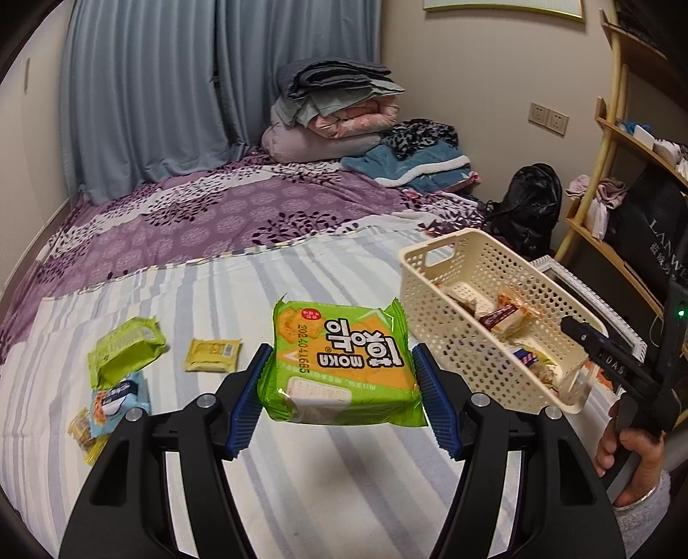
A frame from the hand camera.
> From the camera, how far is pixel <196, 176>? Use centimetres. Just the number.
106.0
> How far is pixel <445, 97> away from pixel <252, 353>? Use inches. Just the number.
54.0
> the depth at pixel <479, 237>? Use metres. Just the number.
0.391
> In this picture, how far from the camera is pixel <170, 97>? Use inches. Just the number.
32.9
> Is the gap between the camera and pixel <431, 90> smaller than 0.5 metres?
no
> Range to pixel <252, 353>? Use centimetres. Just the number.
32.6
